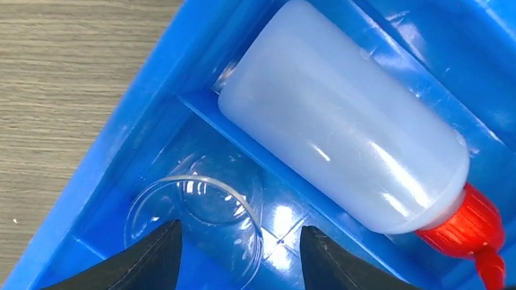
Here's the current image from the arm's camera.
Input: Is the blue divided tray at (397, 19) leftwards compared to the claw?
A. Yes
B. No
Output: B
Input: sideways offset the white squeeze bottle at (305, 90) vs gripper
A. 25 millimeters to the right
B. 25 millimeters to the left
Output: A
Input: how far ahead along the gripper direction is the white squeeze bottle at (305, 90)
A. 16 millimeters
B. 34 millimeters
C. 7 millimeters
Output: B
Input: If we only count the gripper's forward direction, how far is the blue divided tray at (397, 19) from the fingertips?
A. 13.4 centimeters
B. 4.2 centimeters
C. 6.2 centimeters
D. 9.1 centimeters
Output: D
